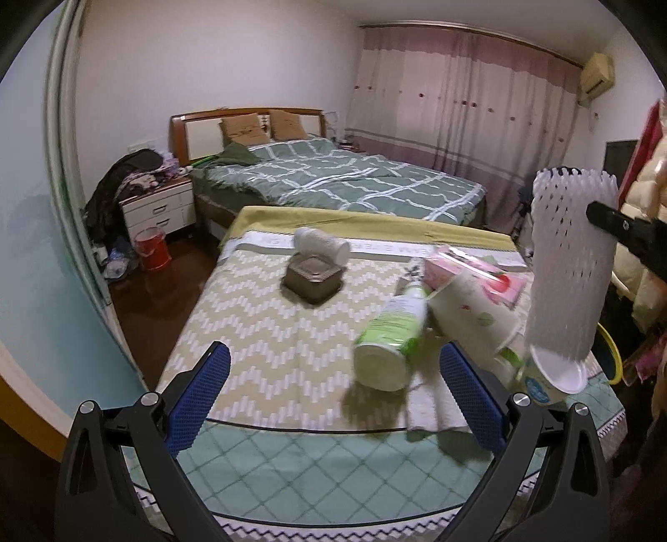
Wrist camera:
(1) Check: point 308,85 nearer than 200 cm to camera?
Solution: no
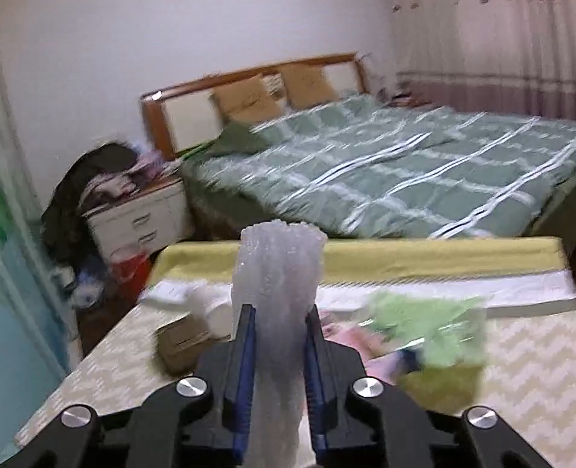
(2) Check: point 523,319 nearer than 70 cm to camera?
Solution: yes
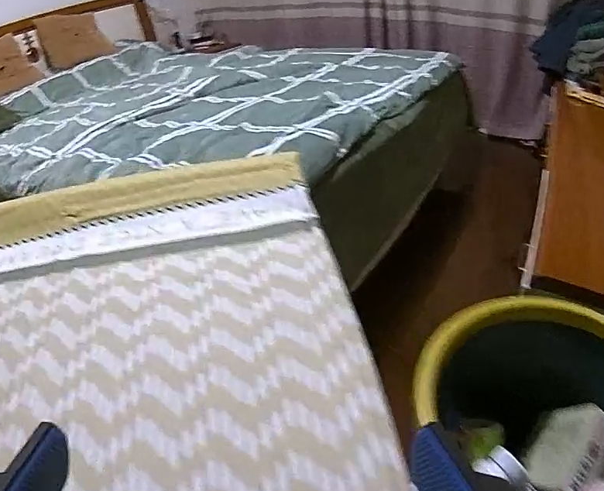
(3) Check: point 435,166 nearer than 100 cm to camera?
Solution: no
